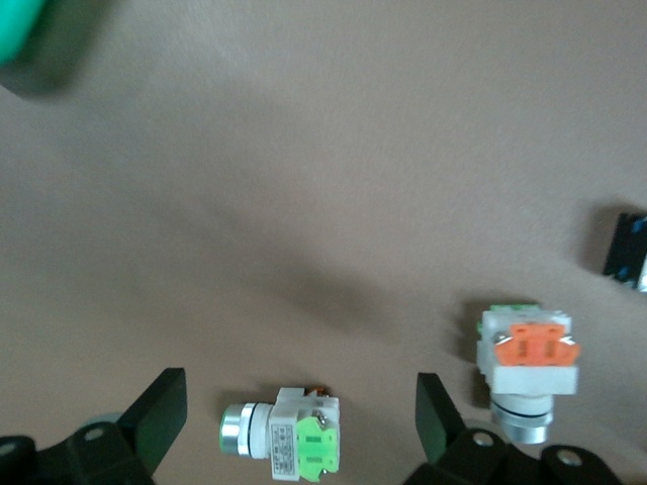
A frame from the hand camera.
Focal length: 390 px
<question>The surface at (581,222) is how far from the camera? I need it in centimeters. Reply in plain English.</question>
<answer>The z-distance from the camera to the surface at (581,222) is 19.0 cm.</answer>
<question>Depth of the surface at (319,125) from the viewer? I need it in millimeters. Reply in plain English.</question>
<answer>From the lens, the surface at (319,125) is about 194 mm away.</answer>
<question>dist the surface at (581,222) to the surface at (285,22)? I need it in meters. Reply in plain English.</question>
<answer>The distance of the surface at (581,222) from the surface at (285,22) is about 0.173 m.</answer>
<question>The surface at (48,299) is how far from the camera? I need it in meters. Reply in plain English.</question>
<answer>The camera sees the surface at (48,299) at a depth of 0.227 m.</answer>
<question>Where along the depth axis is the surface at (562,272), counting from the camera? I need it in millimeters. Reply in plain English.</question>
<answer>From the lens, the surface at (562,272) is about 195 mm away.</answer>
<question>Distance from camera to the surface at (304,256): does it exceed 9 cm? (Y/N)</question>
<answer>Y</answer>
